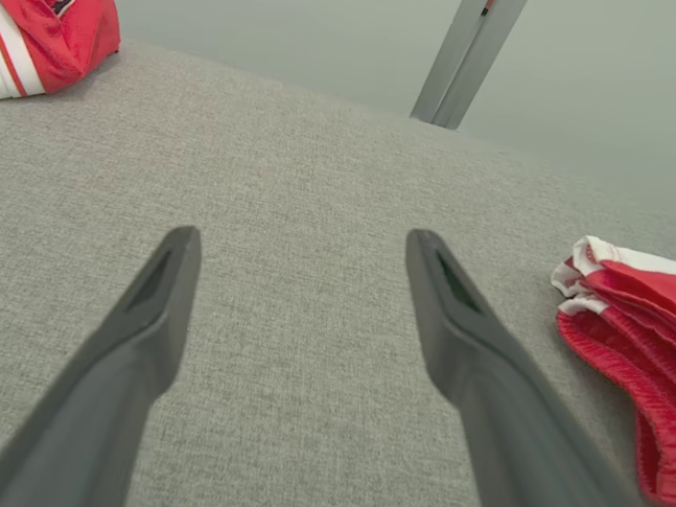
farther from lens, the spot at 395,354 or the spot at 274,127: spot at 274,127
the spot at 294,210 depth value (cm): 27.3
the spot at 645,478 camera distance (cm): 21.6
viewer distance to the spot at 365,68 (cm): 70.0
